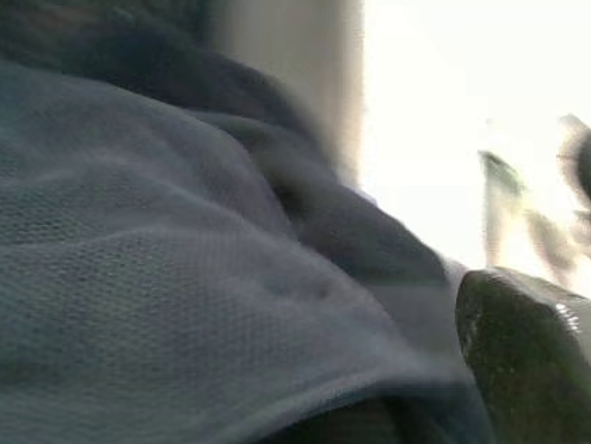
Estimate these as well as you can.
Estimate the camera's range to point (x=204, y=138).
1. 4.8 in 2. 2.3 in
1.
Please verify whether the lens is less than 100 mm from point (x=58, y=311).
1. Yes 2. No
1.
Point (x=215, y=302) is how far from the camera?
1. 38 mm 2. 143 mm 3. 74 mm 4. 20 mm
3.
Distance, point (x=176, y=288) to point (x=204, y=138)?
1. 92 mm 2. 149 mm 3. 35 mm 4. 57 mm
4.
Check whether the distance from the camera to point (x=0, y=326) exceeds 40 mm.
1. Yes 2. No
1.
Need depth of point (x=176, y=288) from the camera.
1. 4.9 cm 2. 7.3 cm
2.
